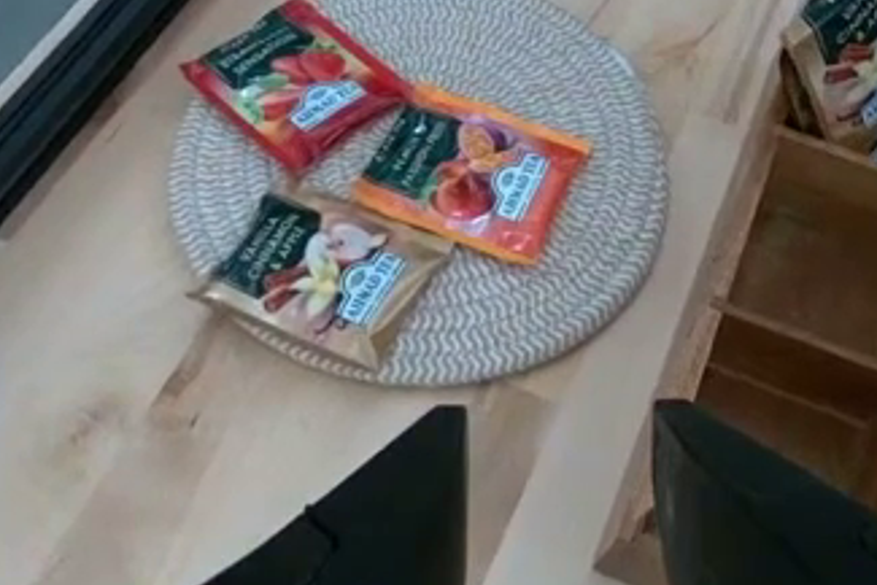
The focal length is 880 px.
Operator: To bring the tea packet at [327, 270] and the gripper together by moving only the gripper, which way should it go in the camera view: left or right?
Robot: Left.
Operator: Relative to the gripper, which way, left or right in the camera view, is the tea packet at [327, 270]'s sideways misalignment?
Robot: Left.
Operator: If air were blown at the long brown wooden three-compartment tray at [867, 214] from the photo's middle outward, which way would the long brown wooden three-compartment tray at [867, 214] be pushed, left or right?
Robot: Right.
